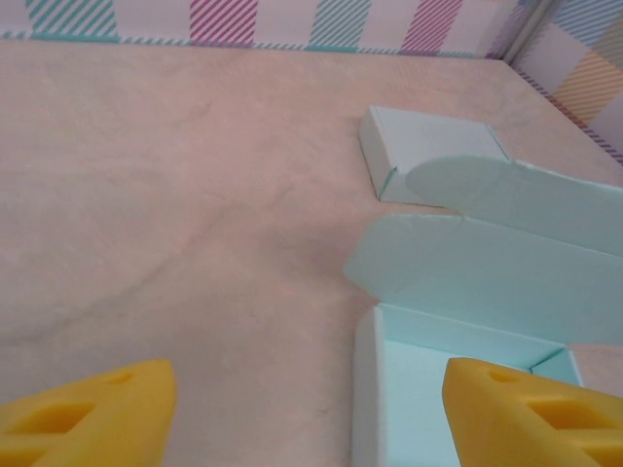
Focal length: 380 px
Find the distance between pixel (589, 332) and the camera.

9.6 inches

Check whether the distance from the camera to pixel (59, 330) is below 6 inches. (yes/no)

no

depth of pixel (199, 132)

15.0 inches

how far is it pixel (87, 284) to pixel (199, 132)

7.4 inches

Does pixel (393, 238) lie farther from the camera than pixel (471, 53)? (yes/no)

no

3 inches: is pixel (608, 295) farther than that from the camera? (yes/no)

yes

